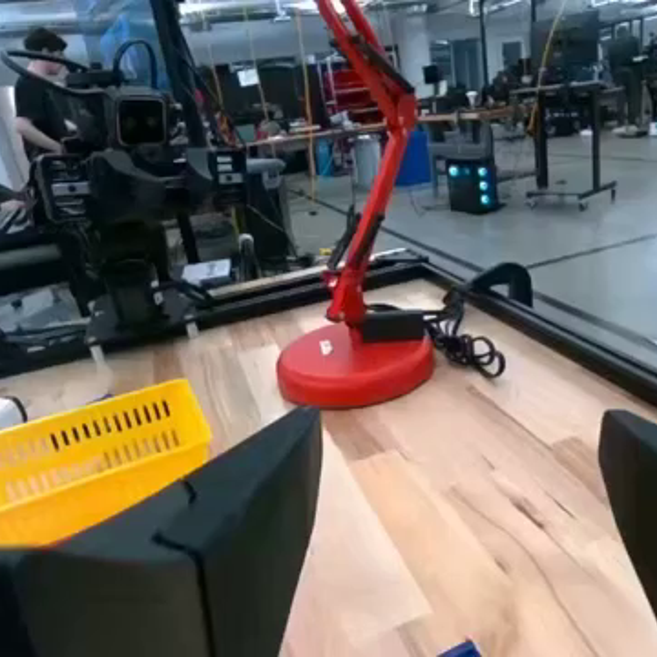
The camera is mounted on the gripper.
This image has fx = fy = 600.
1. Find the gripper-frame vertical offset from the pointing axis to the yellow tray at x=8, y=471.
17.9 cm down.
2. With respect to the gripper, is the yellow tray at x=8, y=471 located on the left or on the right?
left
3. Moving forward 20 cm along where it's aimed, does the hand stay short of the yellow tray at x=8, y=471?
Yes.
